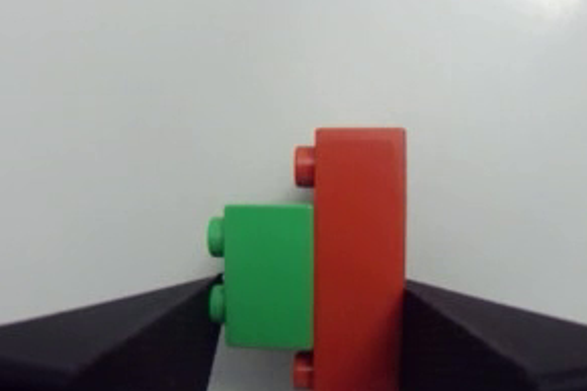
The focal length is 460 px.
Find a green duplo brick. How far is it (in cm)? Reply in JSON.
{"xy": [262, 233], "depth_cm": 9.0}
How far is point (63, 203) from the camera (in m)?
0.149
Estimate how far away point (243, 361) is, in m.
0.136
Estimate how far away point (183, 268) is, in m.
0.141
